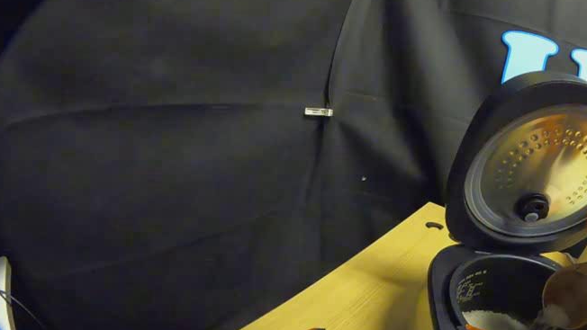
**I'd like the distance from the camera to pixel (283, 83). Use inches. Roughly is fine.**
Approximately 32 inches.

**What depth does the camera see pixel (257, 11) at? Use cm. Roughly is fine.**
Close to 66 centimetres.

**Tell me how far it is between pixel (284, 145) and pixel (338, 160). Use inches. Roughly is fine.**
Best guess: 8 inches.

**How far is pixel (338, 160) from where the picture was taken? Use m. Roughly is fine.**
About 0.99 metres.

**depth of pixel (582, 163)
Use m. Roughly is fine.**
Close to 0.19 metres.

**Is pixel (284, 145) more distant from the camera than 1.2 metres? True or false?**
False

